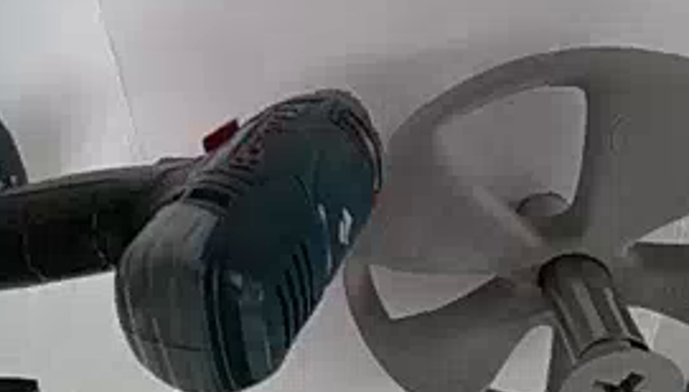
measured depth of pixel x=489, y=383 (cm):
39.3
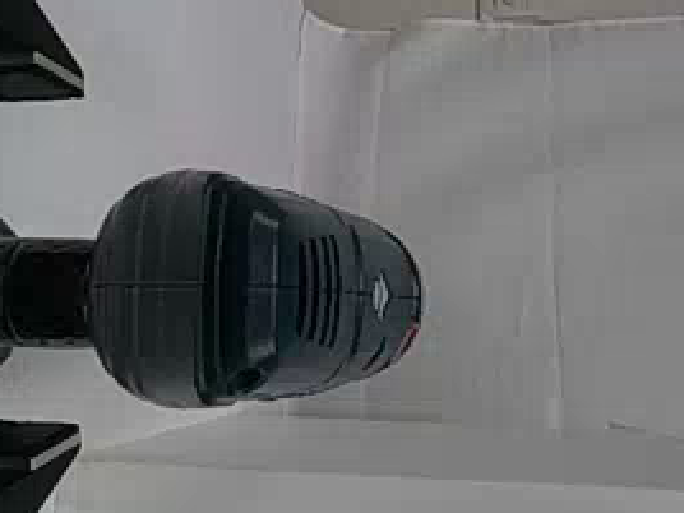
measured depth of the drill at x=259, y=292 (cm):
9.2
